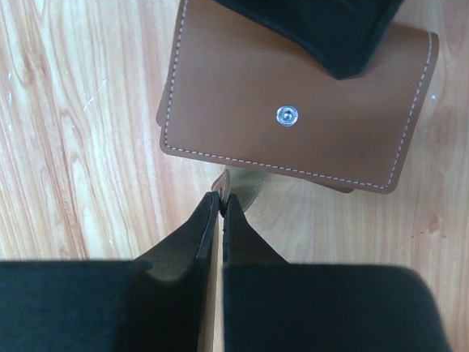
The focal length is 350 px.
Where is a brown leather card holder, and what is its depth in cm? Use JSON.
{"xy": [242, 73], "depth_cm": 13.8}
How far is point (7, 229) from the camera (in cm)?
20.9
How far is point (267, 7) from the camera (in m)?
0.106
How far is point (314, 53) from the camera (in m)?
0.124
